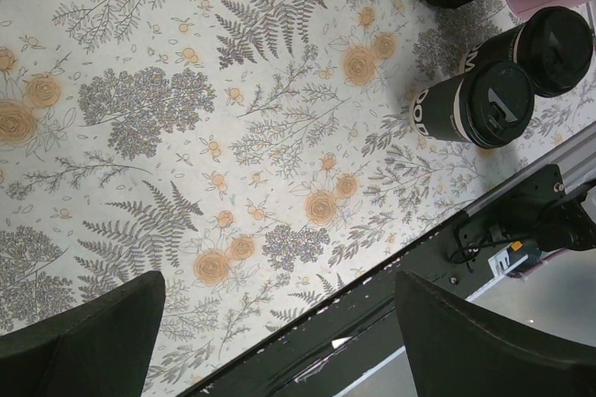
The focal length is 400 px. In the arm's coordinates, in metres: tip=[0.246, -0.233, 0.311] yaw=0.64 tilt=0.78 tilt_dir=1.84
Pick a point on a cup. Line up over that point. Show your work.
Cup: at (475, 109)
Spot straight below the gripper: (191, 201)
Error right in the image ≈ 0.261 m
Error up in the image ≈ 0.094 m
Image right, in the arm's axes = (cos(yaw), sin(yaw)) = (cos(0.64), sin(0.64)) = (0.802, 0.597)
Image up, in the arm's axes = (-sin(yaw), cos(yaw)) = (-0.597, 0.802)
Move = error right × image right + error up × image up = 0.261 × (0.802, 0.597) + 0.094 × (-0.597, 0.802) = (0.153, 0.231) m
Target = tip + move = (0.246, -0.233) + (0.153, 0.231) = (0.399, -0.002) m
Length of the move = √(0.153² + 0.231²) = 0.277 m
Lined up before moving (within 0.02 m)? 0.277 ≥ 0.02, so no
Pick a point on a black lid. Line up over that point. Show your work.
Black lid: at (556, 38)
Spot straight below the gripper: (191, 201)
Error right in the image ≈ 0.358 m
Error up in the image ≈ 0.169 m
Image right, in the arm's axes = (cos(yaw), sin(yaw)) = (cos(0.64), sin(0.64)) = (0.802, 0.597)
Image up, in the arm's axes = (-sin(yaw), cos(yaw)) = (-0.597, 0.802)
Move = error right × image right + error up × image up = 0.358 × (0.802, 0.597) + 0.169 × (-0.597, 0.802) = (0.186, 0.349) m
Target = tip + move = (0.246, -0.233) + (0.186, 0.349) = (0.432, 0.116) m
Length of the move = √(0.186² + 0.349²) = 0.395 m
Lined up before moving (within 0.02 m)? 0.395 ≥ 0.02, so no
